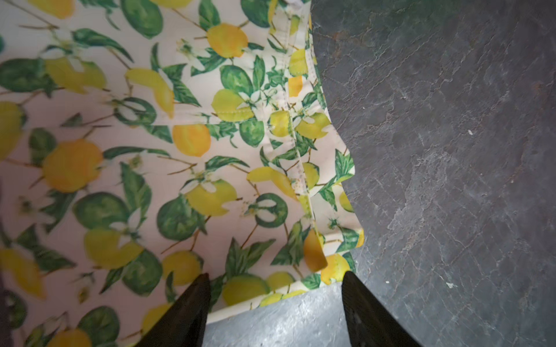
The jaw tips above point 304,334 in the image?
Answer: Yes.
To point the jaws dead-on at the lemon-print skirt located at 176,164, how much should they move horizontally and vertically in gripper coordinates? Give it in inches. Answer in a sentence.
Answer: It's 2.1 inches left and 1.7 inches up in the gripper's frame.
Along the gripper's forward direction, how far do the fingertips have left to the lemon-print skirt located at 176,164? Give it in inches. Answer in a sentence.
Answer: The axial distance from the jaws to the lemon-print skirt located at 176,164 is 1.4 inches.
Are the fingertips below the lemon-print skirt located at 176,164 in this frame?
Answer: Yes.
